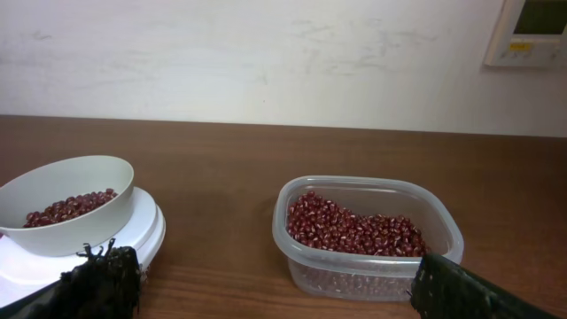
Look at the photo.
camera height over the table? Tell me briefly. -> The camera is at 250 millimeters.
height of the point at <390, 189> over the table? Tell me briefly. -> It's 70 millimeters up.
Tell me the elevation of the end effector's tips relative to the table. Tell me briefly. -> The tips are 172 millimeters up.
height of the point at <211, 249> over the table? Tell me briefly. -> It's 0 millimeters up.
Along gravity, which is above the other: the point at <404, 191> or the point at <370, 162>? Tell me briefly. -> The point at <404, 191> is higher.
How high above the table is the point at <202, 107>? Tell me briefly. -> Its height is 34 millimeters.
